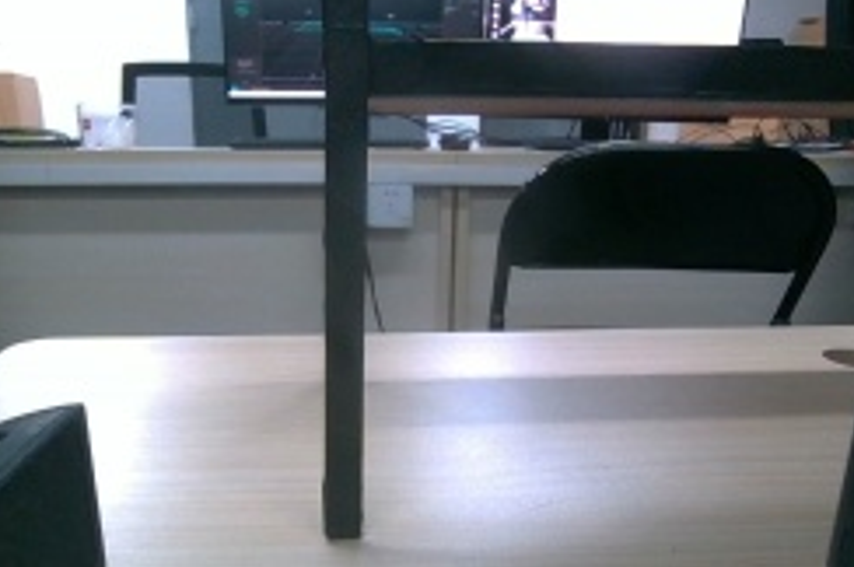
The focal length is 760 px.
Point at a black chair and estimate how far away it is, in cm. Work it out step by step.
Pixel: (663, 222)
Opposite edges: (501, 236), (830, 232)
Size in the image = sqrt((830 - 501)^2 + (236 - 232)^2) = 329 px
Actual size ≈ 42.9 cm
Distance from the camera = focal length * actual size / size in the image = 760 * 42.9 / 329 = 99.1 cm
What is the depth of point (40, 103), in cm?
357.0
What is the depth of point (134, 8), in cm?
351.0
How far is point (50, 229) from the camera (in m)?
1.333
